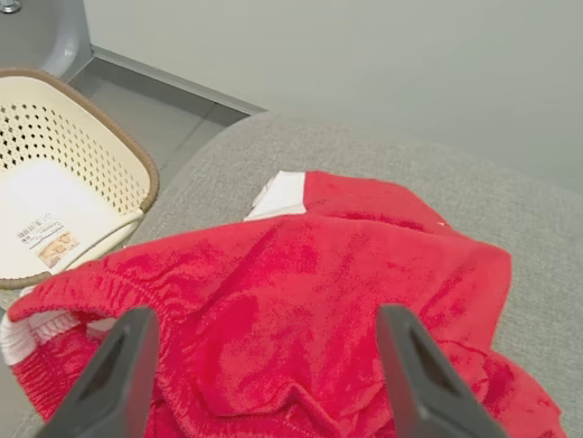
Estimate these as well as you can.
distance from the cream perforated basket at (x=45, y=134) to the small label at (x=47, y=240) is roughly 0.144 m
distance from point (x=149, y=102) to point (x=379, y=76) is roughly 0.363 m
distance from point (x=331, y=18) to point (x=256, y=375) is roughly 0.567 m
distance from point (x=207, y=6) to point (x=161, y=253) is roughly 0.607 m
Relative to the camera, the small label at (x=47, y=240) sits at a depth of 0.716 m.
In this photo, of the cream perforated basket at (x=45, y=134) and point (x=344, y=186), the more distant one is the cream perforated basket at (x=45, y=134).
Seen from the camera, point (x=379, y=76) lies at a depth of 0.708 m.
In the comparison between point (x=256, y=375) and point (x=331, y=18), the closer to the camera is point (x=256, y=375).
